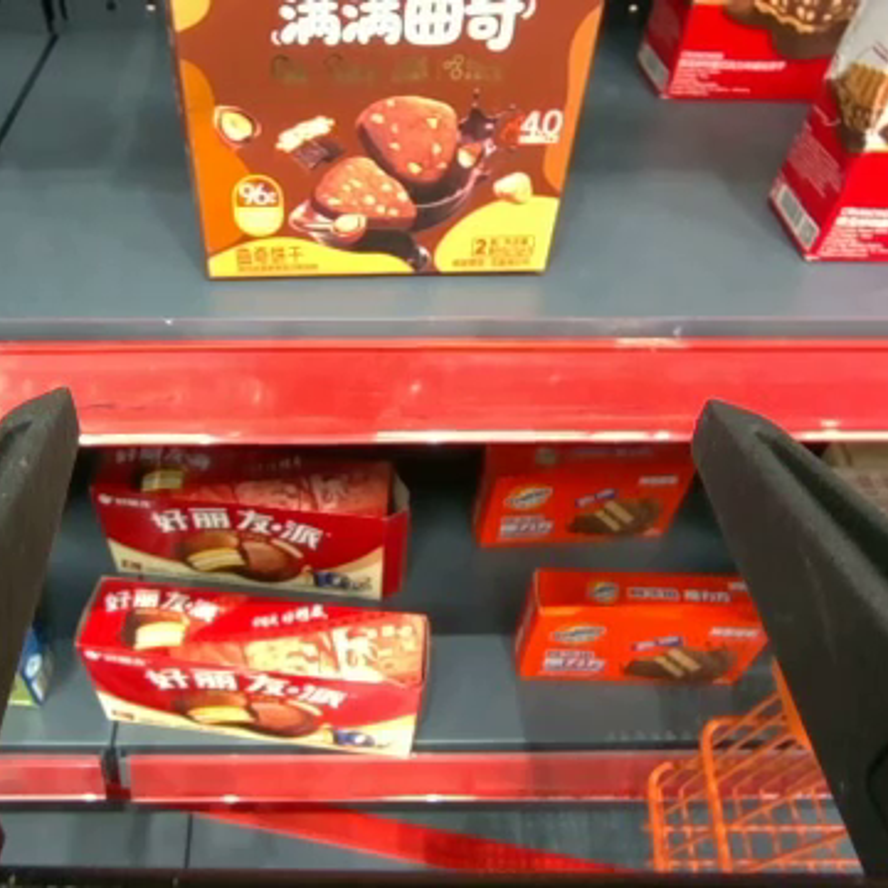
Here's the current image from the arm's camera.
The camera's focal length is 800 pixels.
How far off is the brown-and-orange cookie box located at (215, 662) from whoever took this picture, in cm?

50

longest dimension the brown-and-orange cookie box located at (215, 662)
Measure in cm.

22

